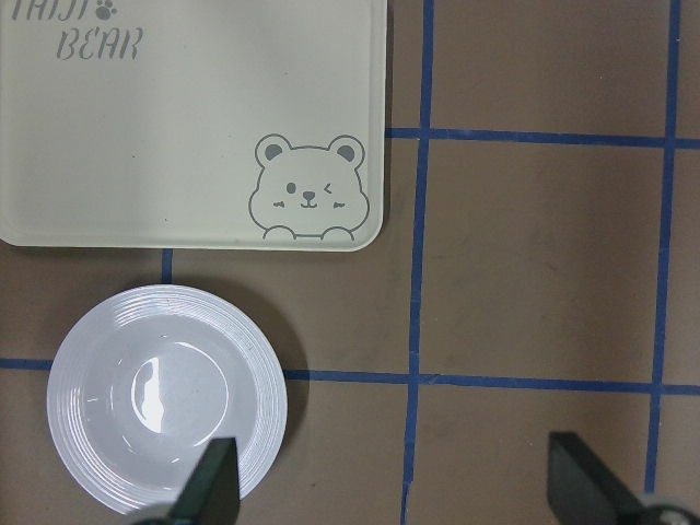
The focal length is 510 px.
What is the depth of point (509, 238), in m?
0.490
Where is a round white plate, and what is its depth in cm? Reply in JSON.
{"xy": [165, 398], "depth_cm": 49.5}
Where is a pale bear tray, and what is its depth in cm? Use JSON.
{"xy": [186, 121], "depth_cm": 48.6}
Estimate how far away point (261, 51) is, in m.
0.482
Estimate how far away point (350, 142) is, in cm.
48.6
